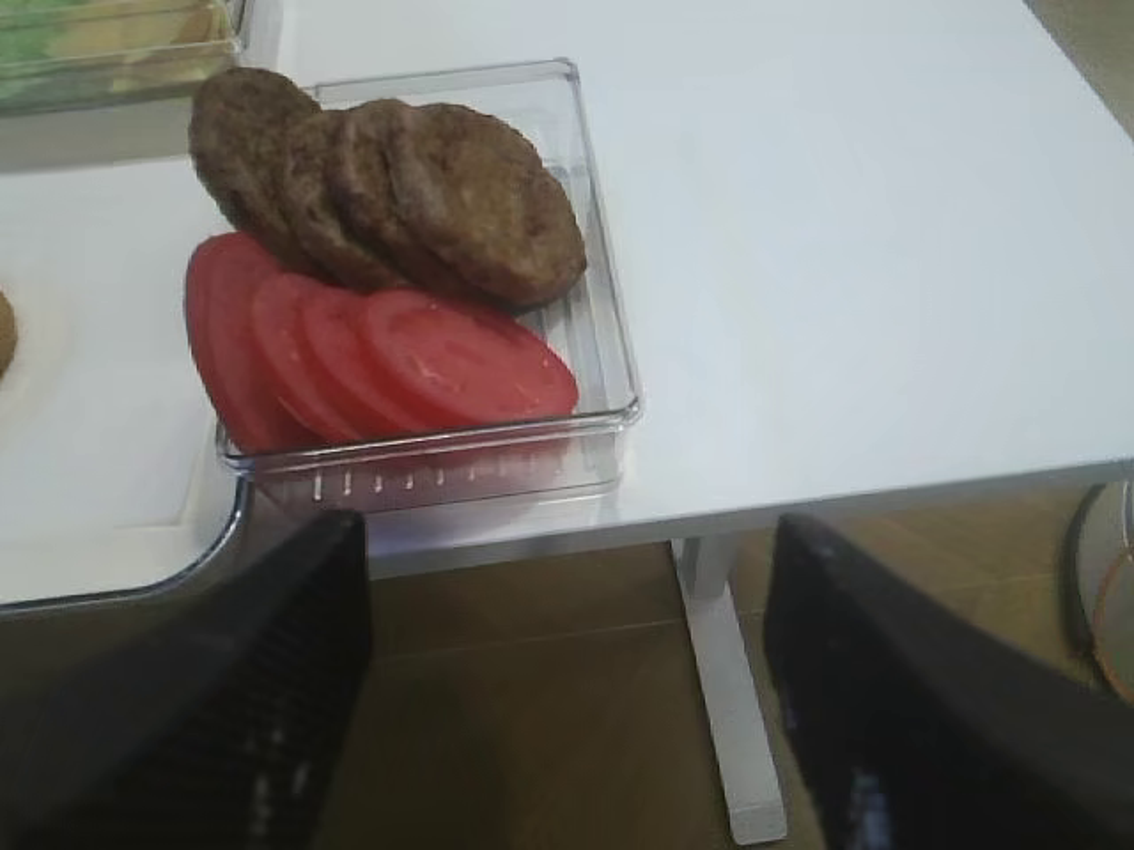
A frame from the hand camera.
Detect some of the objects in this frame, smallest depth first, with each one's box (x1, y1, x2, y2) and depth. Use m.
1. red tomato slice: [252, 273, 367, 443]; 0.266 m
2. red tomato slice: [184, 234, 319, 452]; 0.271 m
3. red tomato slice: [299, 287, 438, 436]; 0.275 m
4. red tomato slice: [356, 289, 579, 427]; 0.294 m
5. clear plastic tray: [218, 60, 641, 512]; 0.308 m
6. brown meat patty: [276, 112, 408, 290]; 0.311 m
7. brown meat patty: [326, 99, 470, 296]; 0.312 m
8. white tray: [0, 110, 245, 604]; 0.315 m
9. brown meat patty: [190, 67, 321, 271]; 0.317 m
10. brown meat patty: [386, 104, 586, 306]; 0.329 m
11. brown meat patty: [0, 292, 18, 379]; 0.349 m
12. clear plastic tray: [0, 0, 245, 115]; 0.396 m

